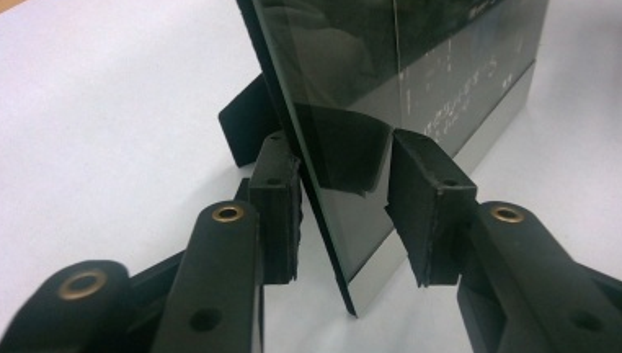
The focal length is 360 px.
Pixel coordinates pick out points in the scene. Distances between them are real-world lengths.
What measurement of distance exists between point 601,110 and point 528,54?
63mm

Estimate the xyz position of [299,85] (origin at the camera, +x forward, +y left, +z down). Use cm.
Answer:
(7.6, 0.2, -1.9)

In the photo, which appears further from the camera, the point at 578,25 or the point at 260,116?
the point at 578,25

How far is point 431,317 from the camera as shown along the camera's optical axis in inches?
5.44

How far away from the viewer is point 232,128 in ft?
0.573

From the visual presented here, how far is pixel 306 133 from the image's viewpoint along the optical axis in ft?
0.269

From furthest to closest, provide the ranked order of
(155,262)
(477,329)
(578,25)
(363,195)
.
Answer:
(578,25), (155,262), (363,195), (477,329)

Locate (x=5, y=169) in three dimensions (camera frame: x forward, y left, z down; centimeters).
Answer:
(19.5, 16.4, -0.4)

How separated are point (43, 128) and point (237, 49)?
0.415ft

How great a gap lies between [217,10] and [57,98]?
0.422ft

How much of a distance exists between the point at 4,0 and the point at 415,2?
393 millimetres

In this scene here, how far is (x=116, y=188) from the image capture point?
0.184 metres

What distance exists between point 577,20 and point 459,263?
0.269 metres

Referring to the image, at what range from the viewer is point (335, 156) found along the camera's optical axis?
3.58 inches

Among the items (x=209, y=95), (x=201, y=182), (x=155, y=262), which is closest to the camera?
(x=155, y=262)

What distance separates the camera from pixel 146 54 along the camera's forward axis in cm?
24.8

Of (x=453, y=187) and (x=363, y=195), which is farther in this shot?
(x=363, y=195)

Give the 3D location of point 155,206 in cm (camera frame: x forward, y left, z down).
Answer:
(17.6, 7.6, 1.5)

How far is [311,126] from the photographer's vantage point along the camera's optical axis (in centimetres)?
8.2

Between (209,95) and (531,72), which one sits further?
(209,95)

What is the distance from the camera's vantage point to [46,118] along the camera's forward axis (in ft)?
0.711

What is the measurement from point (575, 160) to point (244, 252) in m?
0.189

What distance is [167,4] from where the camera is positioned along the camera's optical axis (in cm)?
28.6
